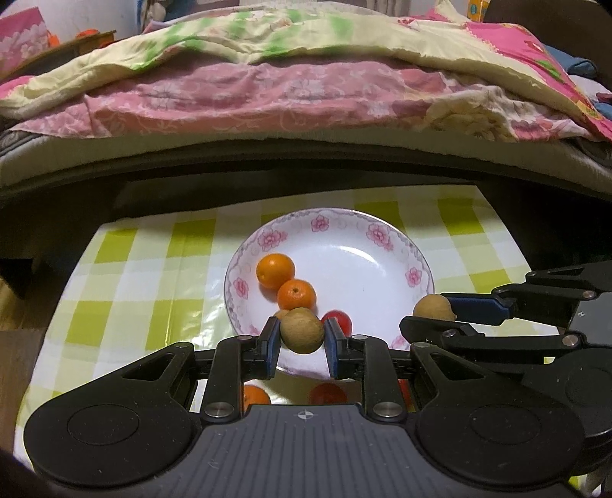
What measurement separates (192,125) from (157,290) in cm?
17.3

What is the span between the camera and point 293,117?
0.826 ft

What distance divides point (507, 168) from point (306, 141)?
28.2cm

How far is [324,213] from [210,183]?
0.570 feet

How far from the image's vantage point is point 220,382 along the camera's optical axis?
0.241 ft

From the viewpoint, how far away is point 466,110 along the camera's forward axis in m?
0.25

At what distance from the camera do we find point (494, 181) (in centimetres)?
32.7

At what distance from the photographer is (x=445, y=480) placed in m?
0.04

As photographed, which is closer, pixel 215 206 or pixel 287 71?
pixel 287 71

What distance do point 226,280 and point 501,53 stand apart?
715 millimetres

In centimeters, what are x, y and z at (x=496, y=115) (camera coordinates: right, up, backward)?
(22.1, 16.7, -24.7)

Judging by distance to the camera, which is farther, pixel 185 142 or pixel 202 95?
pixel 185 142

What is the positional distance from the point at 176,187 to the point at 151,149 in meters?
0.07

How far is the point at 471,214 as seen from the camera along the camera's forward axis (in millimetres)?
330

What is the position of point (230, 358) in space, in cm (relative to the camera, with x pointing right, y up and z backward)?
(-2.5, -3.3, -8.9)

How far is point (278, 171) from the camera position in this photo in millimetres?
325

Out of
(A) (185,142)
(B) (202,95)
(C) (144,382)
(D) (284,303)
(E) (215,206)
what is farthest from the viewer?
(E) (215,206)

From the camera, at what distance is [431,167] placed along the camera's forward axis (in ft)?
1.05

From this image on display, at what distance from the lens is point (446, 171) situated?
12.64 inches

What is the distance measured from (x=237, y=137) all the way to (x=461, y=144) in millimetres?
265

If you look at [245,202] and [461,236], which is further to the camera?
[245,202]

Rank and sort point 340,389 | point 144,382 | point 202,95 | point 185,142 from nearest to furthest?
point 144,382 → point 340,389 → point 202,95 → point 185,142

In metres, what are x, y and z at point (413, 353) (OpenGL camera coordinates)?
(0.038, -0.033, -0.092)
